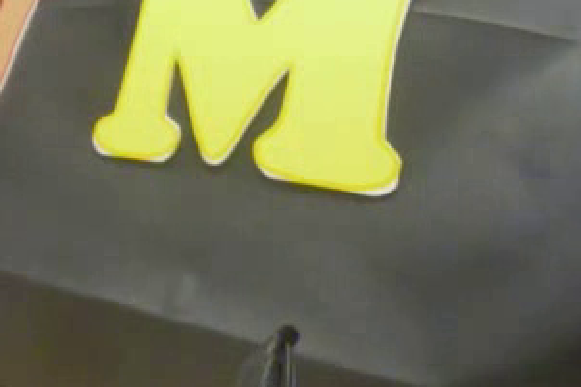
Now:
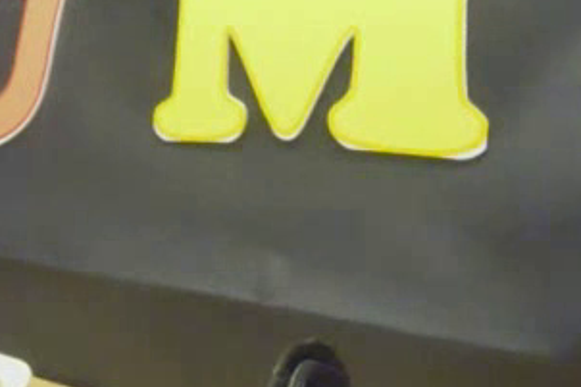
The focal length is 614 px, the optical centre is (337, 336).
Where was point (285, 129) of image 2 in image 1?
[213, 154]
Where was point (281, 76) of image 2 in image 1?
[217, 102]
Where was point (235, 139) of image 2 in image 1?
[166, 159]
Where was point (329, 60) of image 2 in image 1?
[263, 92]
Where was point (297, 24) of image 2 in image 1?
[239, 54]
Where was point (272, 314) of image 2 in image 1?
[177, 328]
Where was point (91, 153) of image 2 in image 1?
[32, 158]
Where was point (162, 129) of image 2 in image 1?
[100, 143]
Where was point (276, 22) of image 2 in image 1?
[220, 51]
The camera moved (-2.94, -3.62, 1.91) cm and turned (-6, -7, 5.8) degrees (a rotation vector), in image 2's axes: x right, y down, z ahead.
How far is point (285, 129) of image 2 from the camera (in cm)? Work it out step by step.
Match in image 1: (213, 154)
Lens distortion: too large to triangulate
Depth: about 56.6 cm
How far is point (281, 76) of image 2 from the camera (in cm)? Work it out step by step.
Match in image 1: (217, 102)
Lens distortion: too large to triangulate
Depth: about 54.9 cm
